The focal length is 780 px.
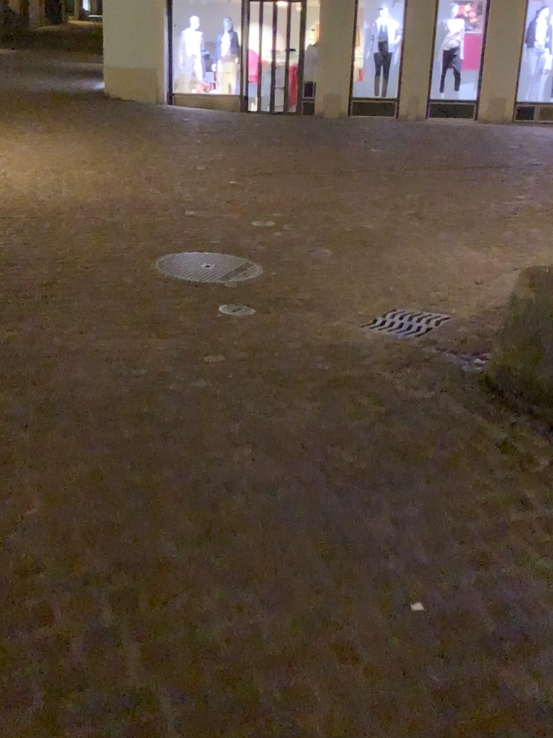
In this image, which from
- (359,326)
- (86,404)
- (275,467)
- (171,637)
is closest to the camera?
(171,637)

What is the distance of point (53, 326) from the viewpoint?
3.81 meters

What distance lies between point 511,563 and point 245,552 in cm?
78

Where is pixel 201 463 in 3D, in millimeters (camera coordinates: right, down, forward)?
(-257, 321, 2657)

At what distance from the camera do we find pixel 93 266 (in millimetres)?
4781

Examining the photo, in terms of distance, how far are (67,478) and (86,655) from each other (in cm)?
82

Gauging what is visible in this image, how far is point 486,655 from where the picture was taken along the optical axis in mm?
1903

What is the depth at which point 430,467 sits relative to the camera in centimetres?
276

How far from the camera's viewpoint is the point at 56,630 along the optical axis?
185cm

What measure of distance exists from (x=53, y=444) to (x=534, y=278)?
2.11 metres

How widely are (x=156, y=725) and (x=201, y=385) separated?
1.78 meters

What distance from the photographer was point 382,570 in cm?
219

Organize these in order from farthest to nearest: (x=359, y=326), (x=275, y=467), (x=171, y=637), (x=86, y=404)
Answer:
1. (x=359, y=326)
2. (x=86, y=404)
3. (x=275, y=467)
4. (x=171, y=637)

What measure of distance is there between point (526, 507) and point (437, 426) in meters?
0.57

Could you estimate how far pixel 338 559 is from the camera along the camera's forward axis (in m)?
2.22

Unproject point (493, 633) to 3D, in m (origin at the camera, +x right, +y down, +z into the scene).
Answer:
(0.55, 0.67, 1.98)

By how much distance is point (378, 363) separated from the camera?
3.63 m

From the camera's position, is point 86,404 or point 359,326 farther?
point 359,326

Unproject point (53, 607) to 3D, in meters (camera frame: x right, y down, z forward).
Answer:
(-0.55, 0.59, 1.92)

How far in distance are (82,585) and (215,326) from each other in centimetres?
212

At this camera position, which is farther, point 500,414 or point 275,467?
point 500,414

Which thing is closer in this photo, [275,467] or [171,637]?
[171,637]

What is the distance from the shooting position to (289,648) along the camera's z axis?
186 centimetres
